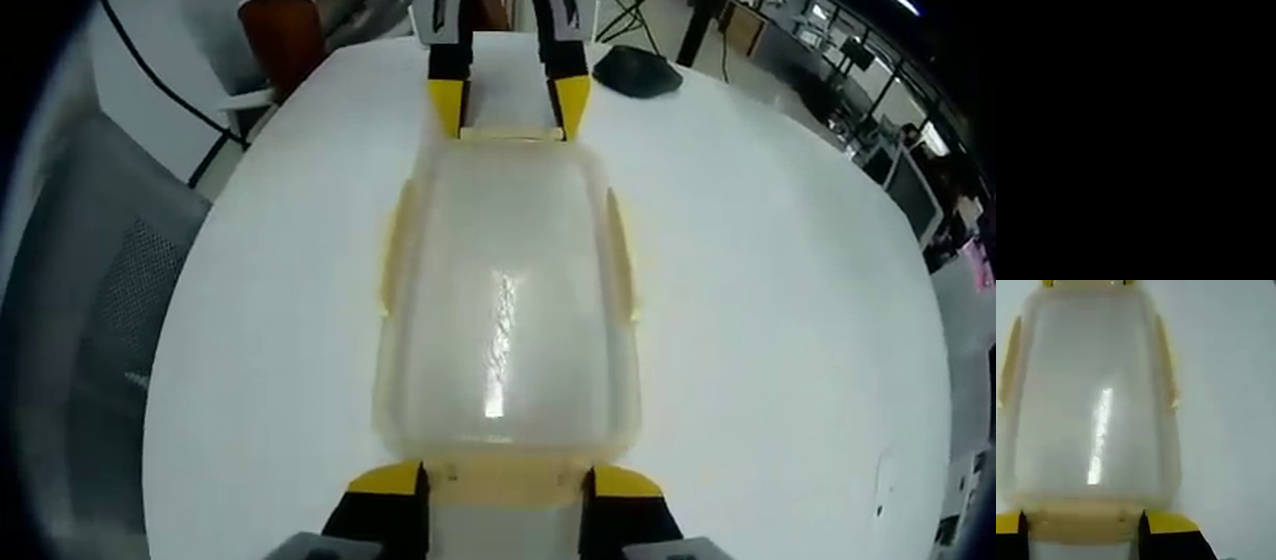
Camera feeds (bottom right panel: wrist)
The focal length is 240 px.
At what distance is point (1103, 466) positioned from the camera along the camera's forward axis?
5.29 inches

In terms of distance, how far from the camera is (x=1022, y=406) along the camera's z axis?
140 millimetres

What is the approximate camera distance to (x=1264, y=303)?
0.223 meters

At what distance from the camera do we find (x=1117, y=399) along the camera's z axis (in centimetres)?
15.3

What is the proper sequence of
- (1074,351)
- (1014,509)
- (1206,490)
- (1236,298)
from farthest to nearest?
(1236,298) → (1074,351) → (1206,490) → (1014,509)

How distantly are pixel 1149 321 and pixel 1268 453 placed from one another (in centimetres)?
14.0

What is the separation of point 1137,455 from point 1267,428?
4.19 inches

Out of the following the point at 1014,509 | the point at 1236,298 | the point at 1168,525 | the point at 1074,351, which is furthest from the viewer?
the point at 1236,298

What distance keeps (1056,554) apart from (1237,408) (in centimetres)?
15.5

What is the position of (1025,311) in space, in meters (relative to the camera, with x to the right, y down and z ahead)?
(-0.091, -0.093, 0.169)

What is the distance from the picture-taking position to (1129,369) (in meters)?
0.162

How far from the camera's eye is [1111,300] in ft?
0.605

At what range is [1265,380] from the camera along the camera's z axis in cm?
18.0

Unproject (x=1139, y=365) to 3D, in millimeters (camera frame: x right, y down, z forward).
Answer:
(3, -38, 164)

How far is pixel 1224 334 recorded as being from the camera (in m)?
0.190

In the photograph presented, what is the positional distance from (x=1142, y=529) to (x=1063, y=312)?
0.169m

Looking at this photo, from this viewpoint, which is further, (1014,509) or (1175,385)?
(1175,385)

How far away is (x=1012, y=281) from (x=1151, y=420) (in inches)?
7.59

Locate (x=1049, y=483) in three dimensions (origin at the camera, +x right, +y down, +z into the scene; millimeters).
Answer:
(-48, 37, 125)

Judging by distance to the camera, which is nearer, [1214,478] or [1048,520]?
[1048,520]

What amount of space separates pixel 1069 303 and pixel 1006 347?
66 millimetres

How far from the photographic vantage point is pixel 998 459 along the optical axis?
0.125 meters

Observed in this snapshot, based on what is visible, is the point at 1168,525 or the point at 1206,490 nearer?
the point at 1168,525
